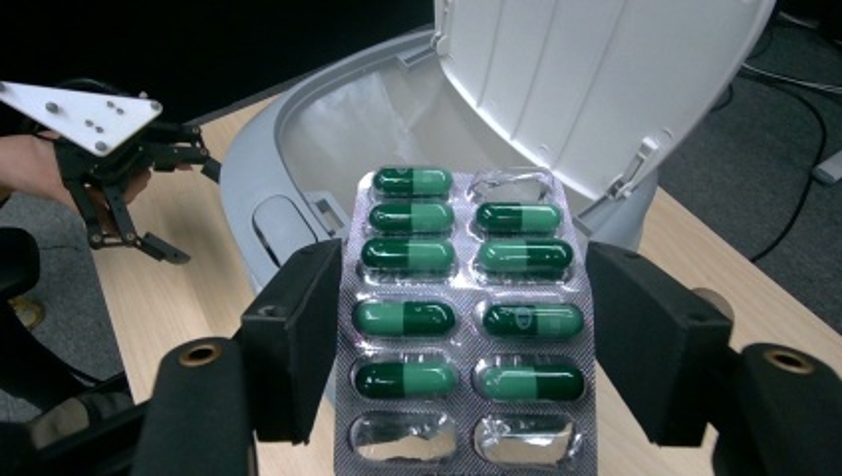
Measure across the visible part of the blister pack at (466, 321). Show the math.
Physical size: about 4.9 cm
Edge pixels: (340, 321), (592, 321)
Apparent size = 592 - 340 = 252 px
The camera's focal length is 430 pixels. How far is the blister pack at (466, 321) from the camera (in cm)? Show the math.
Distance = focal length * physical size / apparent size = 430 * 4.9 / 252 = 8.4 cm
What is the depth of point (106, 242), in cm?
35.3
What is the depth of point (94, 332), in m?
1.144
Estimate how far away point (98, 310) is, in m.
1.176
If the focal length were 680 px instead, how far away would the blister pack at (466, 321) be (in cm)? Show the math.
Distance = focal length * physical size / apparent size = 680 * 4.9 / 252 = 13.2 cm
